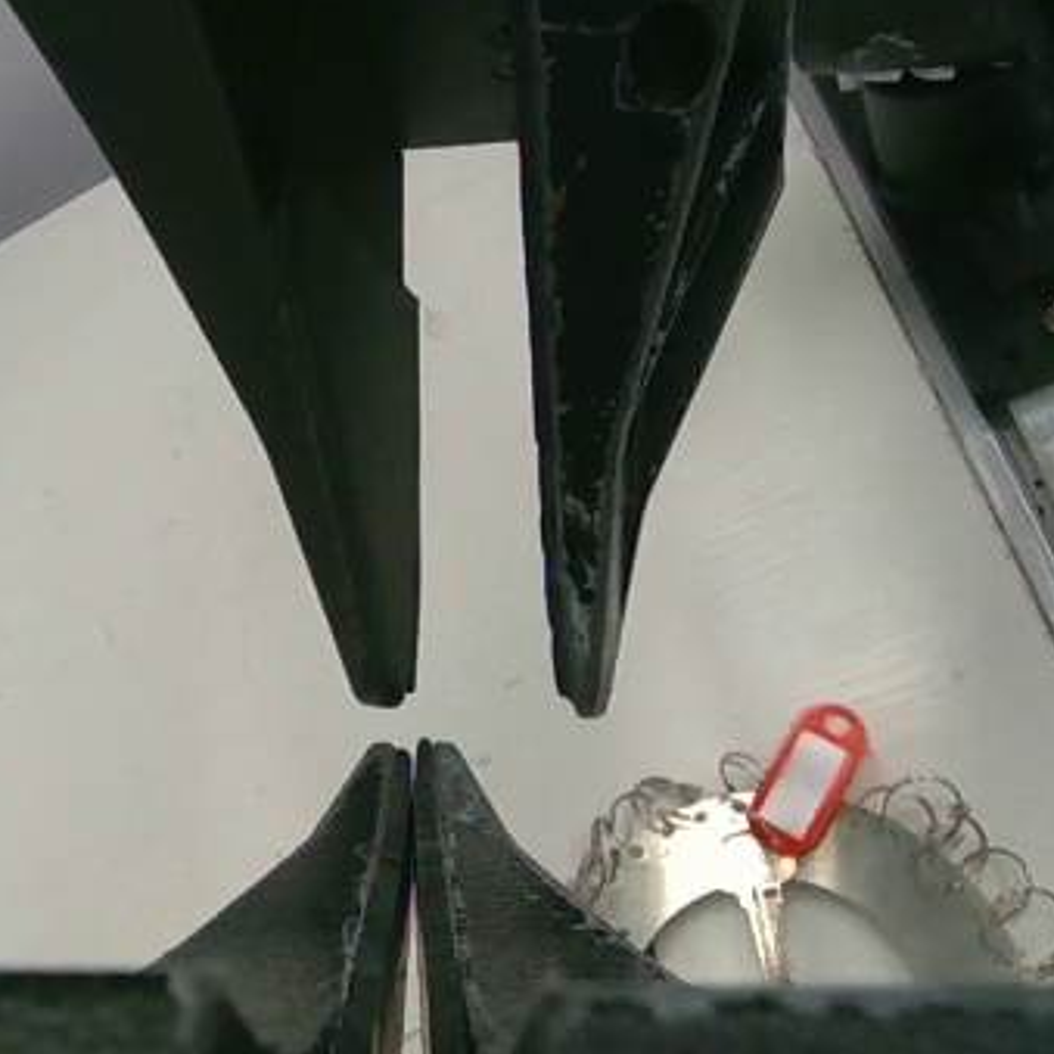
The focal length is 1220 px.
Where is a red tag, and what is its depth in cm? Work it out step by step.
Position in the image: (806, 772)
Edges: (772, 849), (847, 706)
Apparent size = sqrt((847 - 772)^2 + (849 - 706)^2) = 161 px
True size: about 5.0 cm
Depth = focal length * true size / apparent size = 1220 * 5.0 / 161 = 37.9 cm
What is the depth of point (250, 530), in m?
0.525
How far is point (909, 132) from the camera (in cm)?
39.5
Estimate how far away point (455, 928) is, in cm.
8.8
